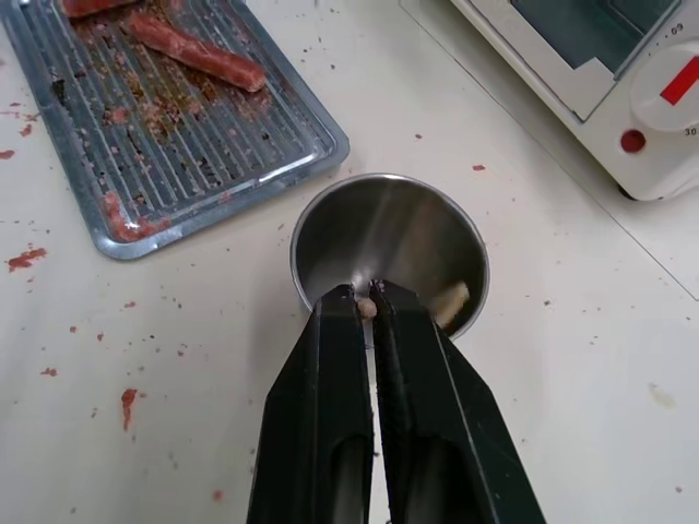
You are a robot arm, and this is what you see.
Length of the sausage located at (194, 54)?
Best guess, 9.5 centimetres.
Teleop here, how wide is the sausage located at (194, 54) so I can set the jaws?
About 1.6 centimetres.
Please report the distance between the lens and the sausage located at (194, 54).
The depth is 26.5 centimetres.
